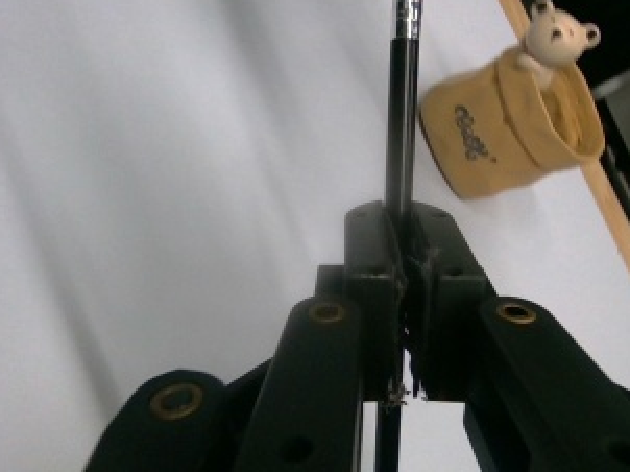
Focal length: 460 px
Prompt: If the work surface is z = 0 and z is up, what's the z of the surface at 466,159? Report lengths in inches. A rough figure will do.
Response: 1

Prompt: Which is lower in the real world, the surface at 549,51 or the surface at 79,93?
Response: surface at 79,93

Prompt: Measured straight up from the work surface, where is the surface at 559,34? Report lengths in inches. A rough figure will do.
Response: 4

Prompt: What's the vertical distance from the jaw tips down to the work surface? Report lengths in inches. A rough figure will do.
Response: 4

